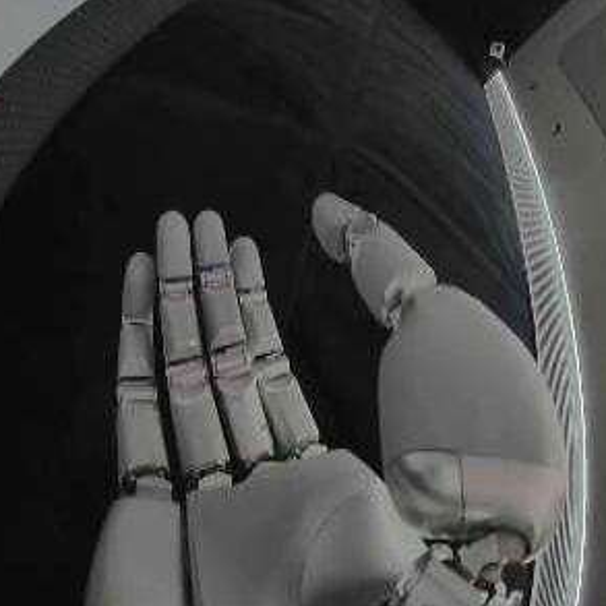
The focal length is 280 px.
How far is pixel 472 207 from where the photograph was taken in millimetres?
1360

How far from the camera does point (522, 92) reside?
1884mm

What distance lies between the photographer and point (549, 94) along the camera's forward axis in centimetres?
155.1

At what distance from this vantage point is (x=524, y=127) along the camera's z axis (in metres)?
1.834

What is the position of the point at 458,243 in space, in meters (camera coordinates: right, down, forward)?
(0.742, -0.229, 1.186)

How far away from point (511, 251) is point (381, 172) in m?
1.193

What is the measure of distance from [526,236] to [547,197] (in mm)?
339

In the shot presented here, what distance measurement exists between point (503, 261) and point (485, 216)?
0.253m

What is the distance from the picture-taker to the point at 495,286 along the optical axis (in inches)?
50.16

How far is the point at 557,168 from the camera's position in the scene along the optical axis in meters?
1.452

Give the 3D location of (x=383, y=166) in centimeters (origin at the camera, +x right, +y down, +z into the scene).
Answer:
(32.0, -44.0, 103.0)

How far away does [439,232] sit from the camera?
1.129m

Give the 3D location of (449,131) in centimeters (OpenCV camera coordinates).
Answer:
(91.1, -86.6, 145.4)

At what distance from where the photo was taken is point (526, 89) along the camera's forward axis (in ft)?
5.986

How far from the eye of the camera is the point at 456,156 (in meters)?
1.418
